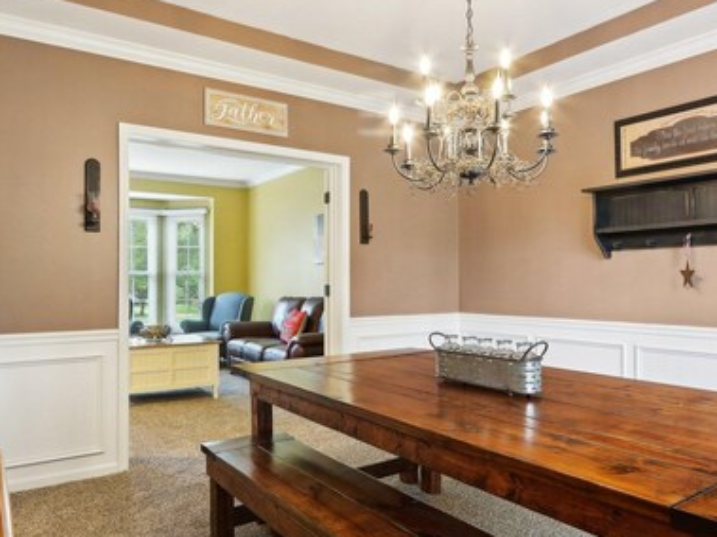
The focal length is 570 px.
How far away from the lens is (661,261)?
11.6 ft

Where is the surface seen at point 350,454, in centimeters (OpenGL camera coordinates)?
(-4, -118, -357)

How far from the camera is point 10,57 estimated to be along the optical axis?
3.24 metres

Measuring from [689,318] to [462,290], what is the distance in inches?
75.9

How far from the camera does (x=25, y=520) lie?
2768mm

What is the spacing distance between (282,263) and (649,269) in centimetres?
511

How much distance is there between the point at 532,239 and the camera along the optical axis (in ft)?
14.2

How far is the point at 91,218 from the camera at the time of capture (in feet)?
11.1

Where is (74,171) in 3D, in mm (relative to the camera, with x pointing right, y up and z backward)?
(-1624, 556, -3388)

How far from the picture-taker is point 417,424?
159 centimetres

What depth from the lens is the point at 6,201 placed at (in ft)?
10.5

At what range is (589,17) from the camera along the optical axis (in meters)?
3.40

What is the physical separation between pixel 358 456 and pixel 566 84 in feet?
9.74

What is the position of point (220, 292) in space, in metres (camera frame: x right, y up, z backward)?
(-2.05, -0.37, -8.63)

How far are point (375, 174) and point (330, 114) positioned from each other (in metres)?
0.58

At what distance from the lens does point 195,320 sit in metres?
8.23

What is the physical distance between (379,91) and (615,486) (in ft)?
12.1

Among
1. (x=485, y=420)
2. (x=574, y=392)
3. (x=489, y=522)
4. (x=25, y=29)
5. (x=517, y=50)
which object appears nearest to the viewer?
(x=485, y=420)

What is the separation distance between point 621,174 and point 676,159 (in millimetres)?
365

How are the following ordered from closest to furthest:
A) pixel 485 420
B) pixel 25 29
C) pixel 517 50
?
pixel 485 420, pixel 25 29, pixel 517 50

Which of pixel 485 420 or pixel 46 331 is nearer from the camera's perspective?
pixel 485 420

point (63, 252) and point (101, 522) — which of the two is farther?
point (63, 252)

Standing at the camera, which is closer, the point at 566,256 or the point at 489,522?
the point at 489,522
